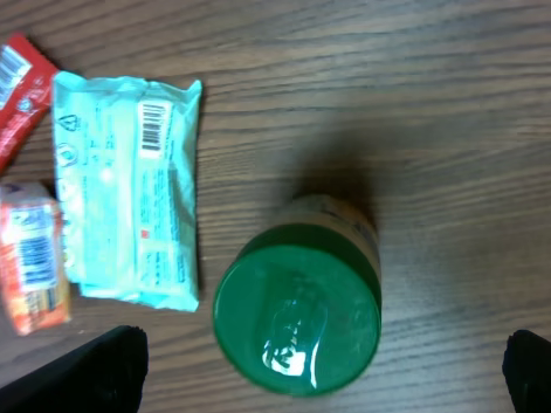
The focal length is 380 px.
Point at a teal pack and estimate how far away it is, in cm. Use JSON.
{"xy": [125, 117], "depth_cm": 19.8}
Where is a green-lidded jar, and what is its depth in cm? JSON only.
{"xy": [297, 305], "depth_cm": 14.1}
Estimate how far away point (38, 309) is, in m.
0.20
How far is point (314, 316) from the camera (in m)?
0.14
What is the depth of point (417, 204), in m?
0.21
